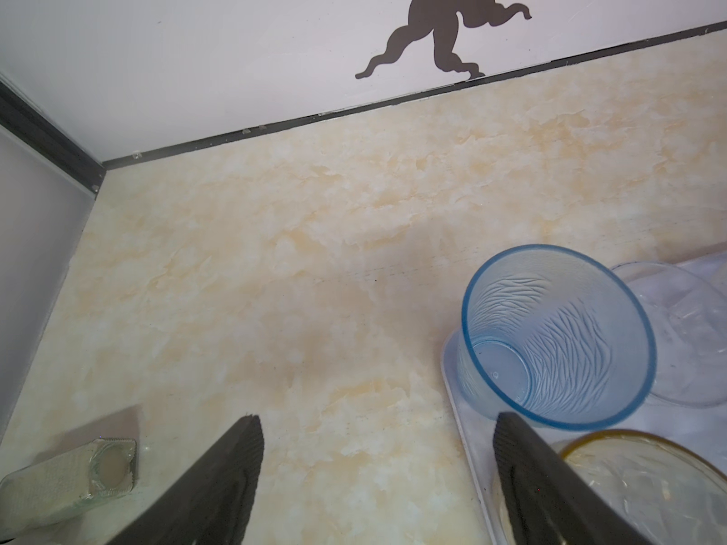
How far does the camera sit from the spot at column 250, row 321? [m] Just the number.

0.332

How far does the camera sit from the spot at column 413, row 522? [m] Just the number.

0.236

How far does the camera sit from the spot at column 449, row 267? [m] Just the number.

0.316

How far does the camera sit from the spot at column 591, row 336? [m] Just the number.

0.170

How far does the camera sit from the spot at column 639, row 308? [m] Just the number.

0.136

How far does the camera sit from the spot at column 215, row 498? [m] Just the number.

0.074

